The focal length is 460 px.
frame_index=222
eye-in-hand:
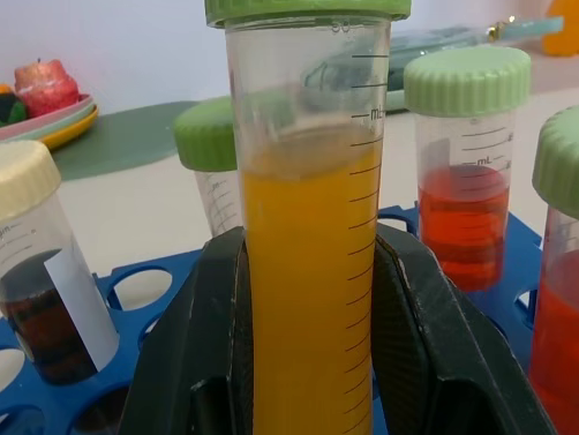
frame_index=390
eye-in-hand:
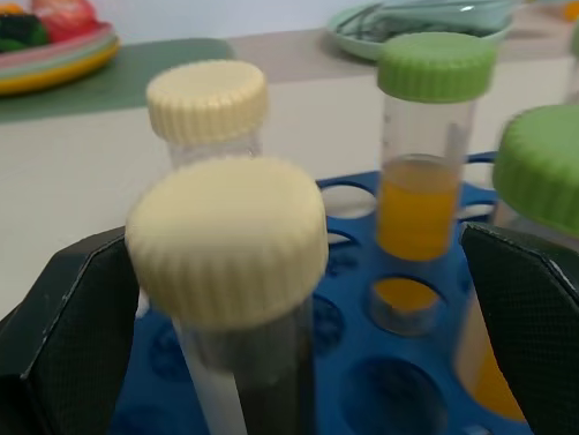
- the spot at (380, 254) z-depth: 17 centimeters
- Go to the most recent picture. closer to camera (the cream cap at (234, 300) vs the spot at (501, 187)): the cream cap at (234, 300)
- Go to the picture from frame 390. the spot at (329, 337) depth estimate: 15 centimeters
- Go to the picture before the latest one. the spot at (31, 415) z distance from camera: 15 centimeters
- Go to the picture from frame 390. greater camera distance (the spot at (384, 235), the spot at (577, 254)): the spot at (384, 235)
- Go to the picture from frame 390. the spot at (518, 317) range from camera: 8 centimeters
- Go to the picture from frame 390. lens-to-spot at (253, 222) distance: 7 centimeters
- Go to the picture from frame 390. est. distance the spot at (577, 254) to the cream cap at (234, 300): 6 centimeters
